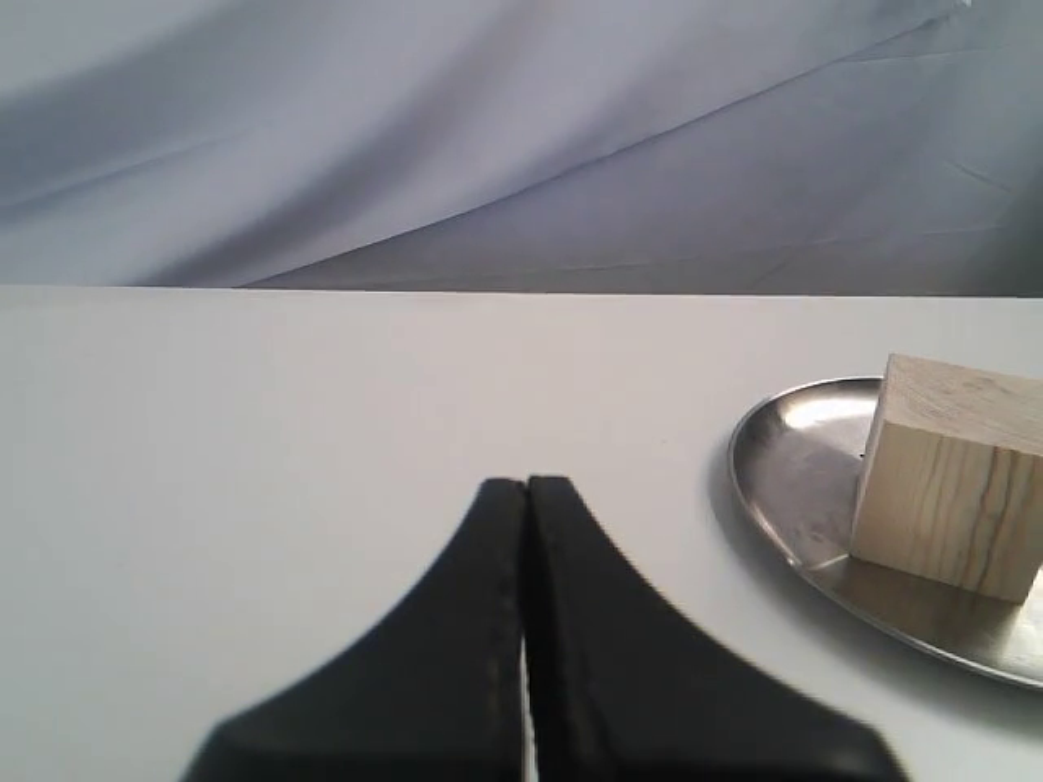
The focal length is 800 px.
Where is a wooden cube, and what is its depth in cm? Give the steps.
Pixel: (950, 489)
Edge pixels: (940, 580), (978, 371)
Apparent size = sqrt((978 - 940)^2 + (580 - 371)^2) = 212 px
Physical size ≈ 10.4 cm
Depth = focal length * physical size / apparent size = 800 * 10.4 / 212 = 39.2 cm
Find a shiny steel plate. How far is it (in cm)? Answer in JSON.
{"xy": [794, 452], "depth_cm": 47.8}
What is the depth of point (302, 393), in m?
0.537
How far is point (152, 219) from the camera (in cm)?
101.8
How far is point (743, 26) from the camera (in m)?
0.931
